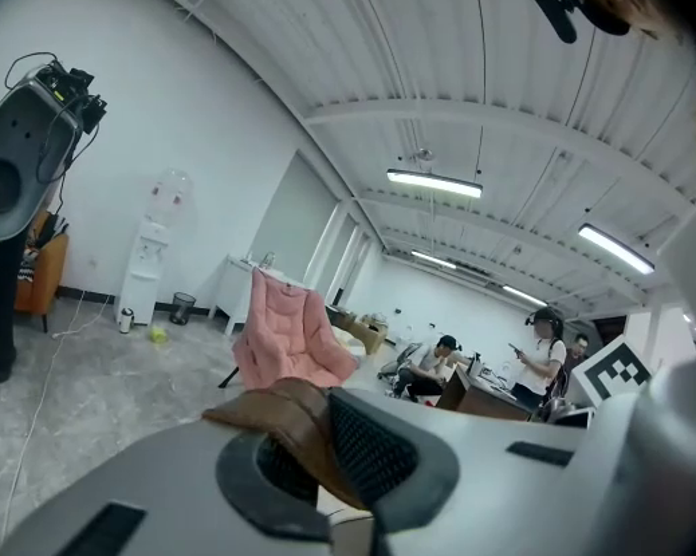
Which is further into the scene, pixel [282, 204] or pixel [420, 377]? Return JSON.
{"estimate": "pixel [282, 204]"}
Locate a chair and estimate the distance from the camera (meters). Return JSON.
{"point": [282, 334], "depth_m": 1.28}
